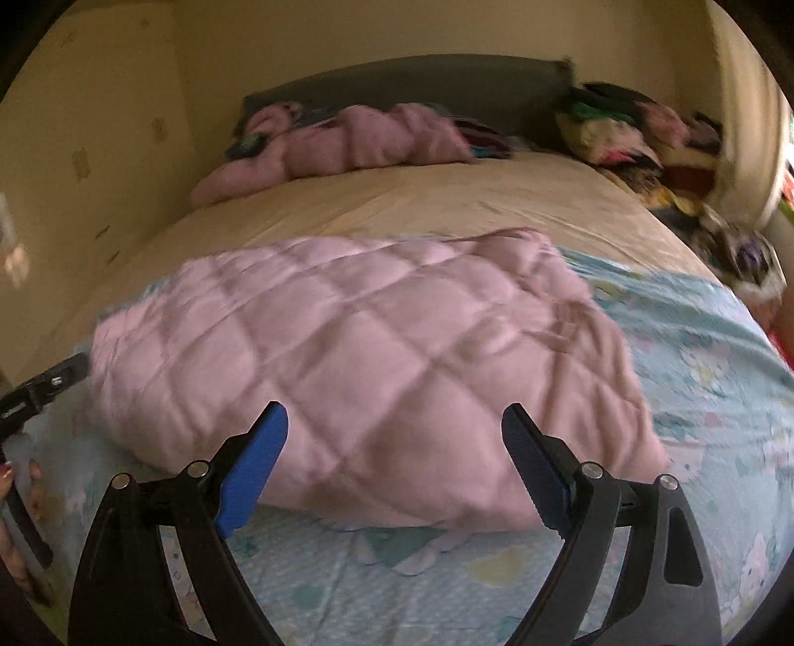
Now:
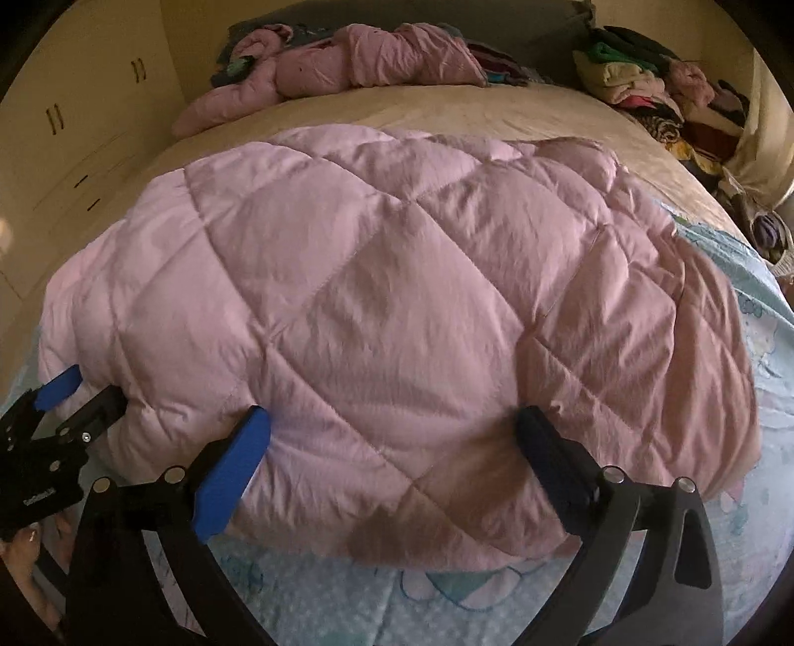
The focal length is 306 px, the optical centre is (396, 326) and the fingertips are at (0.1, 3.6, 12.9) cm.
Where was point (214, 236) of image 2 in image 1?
[239, 316]
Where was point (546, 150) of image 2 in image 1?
[482, 245]
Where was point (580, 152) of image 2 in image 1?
[503, 244]
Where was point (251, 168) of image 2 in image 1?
[264, 273]
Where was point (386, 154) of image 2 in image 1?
[351, 265]
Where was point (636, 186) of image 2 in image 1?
[553, 264]
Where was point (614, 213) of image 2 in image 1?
[518, 292]
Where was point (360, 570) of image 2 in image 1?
[325, 538]
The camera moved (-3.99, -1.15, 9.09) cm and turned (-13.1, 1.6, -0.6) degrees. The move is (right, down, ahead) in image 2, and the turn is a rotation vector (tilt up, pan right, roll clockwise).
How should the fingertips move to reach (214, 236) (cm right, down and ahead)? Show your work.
Match in image 1: (239, 316)
Lens distortion: too large to triangulate
Depth by eye ≈ 12.3 cm
Right of the camera ≈ -8.7 cm
Down from the camera ≈ -4.3 cm
Offset = (right, down, depth) - fingertips = (-8.7, -4.3, 12.3) - (0.1, 3.6, 12.9) = (-8.8, -7.9, -0.6) cm
Would closing now pinch that exact spot? no
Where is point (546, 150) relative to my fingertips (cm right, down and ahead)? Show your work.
Match in image 1: (482, 245)
Lens distortion: too large to triangulate
Depth by eye ≈ 19.3 cm
Right of the camera ≈ 12.1 cm
Down from the camera ≈ -14.1 cm
Offset = (right, down, depth) - fingertips = (12.1, -14.1, 19.3) - (0.1, 3.6, 12.9) = (12.0, -17.7, 6.4) cm
Would closing now pinch that exact spot? no
